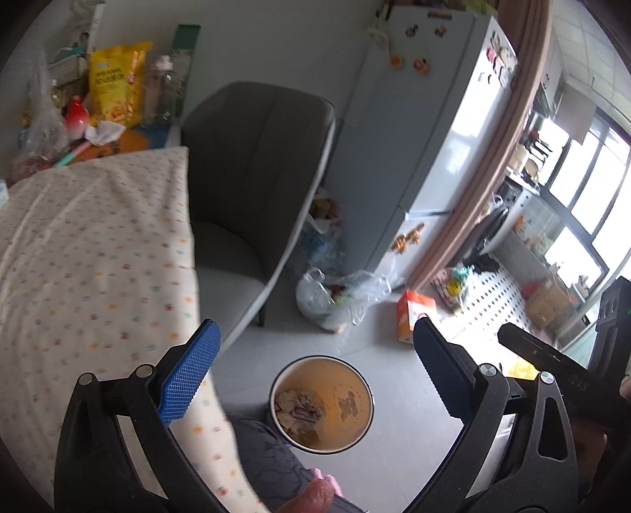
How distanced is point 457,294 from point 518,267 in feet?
4.971

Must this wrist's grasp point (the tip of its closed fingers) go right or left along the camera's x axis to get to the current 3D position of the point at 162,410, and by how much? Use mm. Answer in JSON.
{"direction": "left", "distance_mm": 48}

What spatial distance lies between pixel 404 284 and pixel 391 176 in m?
0.769

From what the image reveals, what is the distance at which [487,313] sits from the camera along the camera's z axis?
147.5 cm

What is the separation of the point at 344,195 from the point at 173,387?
3.769 feet

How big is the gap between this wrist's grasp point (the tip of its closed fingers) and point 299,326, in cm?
97.9

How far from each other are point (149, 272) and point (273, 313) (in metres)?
0.885

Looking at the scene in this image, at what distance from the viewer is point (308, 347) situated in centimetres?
99.2

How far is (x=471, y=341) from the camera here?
4.050 feet

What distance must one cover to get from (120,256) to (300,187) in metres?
0.407

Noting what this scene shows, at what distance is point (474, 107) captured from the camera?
0.608 meters

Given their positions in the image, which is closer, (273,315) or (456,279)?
(273,315)

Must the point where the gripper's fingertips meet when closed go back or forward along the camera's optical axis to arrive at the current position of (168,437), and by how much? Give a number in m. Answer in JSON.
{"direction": "back", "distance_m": 0.091}

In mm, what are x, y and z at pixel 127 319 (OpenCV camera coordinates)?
(-182, 64, 176)

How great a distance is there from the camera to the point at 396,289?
1.407 metres

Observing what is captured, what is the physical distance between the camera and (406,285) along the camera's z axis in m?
1.423

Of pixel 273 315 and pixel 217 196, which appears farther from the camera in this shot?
pixel 273 315

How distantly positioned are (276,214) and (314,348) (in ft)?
2.134

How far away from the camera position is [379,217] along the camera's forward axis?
98.7 cm

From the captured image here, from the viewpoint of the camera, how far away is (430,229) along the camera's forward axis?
105.9cm

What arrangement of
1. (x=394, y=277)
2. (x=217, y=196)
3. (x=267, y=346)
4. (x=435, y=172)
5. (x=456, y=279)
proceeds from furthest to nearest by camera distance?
(x=456, y=279) → (x=394, y=277) → (x=267, y=346) → (x=435, y=172) → (x=217, y=196)

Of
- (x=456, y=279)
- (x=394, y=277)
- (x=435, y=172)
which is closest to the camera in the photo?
(x=435, y=172)

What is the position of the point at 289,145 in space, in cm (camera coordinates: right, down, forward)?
(-6.6, -27.3, 57.1)

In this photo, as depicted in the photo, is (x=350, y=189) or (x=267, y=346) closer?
(x=267, y=346)

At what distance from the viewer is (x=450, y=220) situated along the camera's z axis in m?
1.097

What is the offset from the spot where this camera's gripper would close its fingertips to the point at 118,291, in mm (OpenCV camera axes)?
(-207, 6, 61)

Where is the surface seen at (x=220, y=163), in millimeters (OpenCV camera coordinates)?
(-280, -264, 647)
